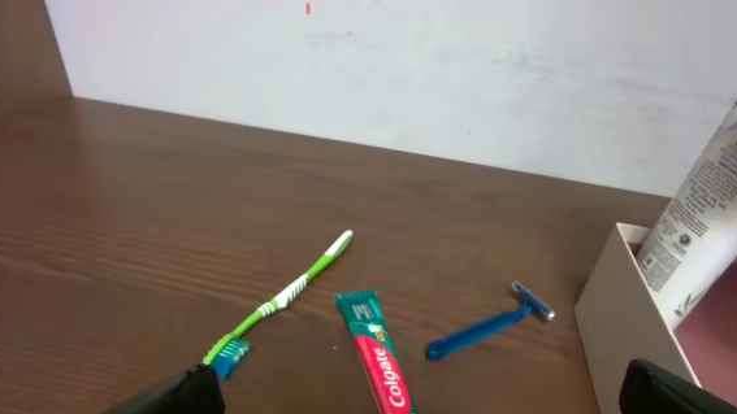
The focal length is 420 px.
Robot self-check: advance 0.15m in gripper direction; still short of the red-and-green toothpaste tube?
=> Yes
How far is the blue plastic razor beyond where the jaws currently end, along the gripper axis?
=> ~0.181m
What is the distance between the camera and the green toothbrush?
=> ~0.278m
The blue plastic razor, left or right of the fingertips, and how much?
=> Right 0.040m
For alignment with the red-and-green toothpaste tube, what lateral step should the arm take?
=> Left 0.041m
